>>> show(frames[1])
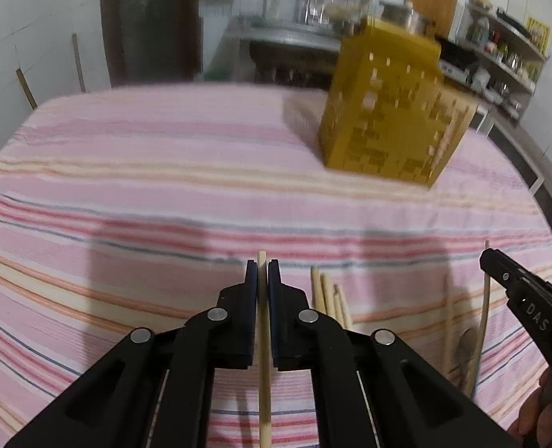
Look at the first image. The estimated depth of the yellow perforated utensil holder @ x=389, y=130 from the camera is 21 cm.
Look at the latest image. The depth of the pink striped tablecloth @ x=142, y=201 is 19 cm.
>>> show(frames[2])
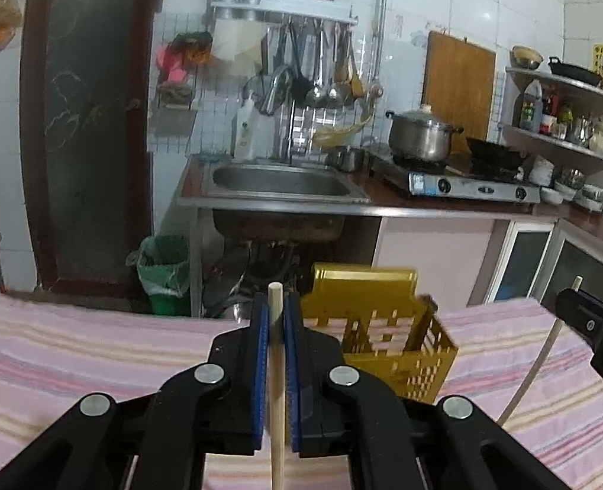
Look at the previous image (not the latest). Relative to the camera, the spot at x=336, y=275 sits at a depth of 18 cm.
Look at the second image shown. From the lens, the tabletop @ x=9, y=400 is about 27 cm away.
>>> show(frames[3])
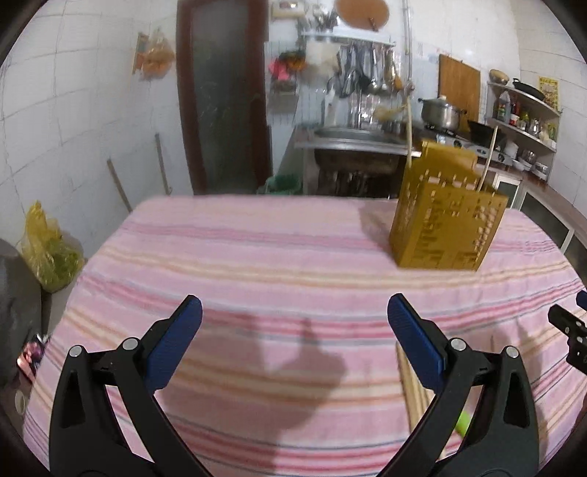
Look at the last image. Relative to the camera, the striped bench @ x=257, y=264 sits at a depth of 29 cm.
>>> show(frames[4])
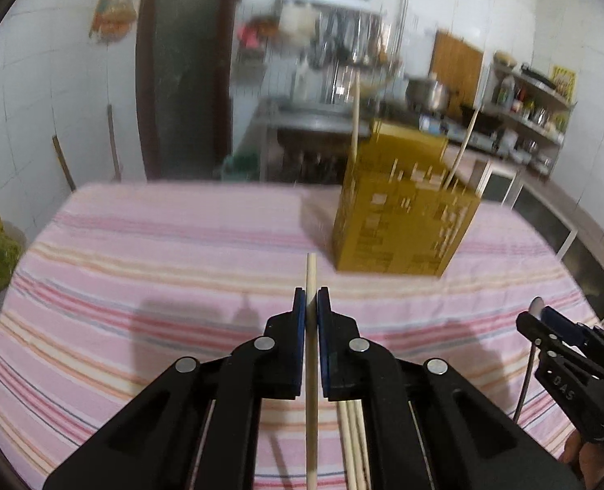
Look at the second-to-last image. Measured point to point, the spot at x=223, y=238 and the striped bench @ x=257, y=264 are 8 cm apart.
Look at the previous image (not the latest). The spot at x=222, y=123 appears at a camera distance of 139 cm.
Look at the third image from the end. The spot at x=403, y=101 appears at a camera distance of 154 cm.
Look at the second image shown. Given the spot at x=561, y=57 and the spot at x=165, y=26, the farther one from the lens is the spot at x=561, y=57.
